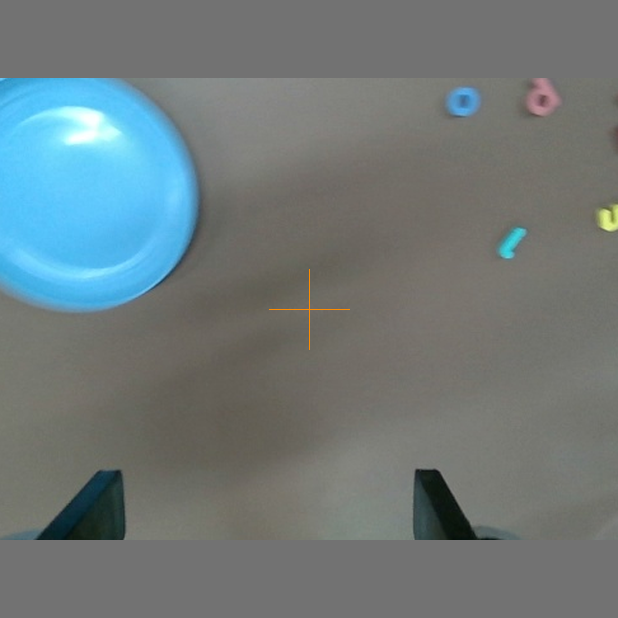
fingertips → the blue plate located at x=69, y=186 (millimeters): 351
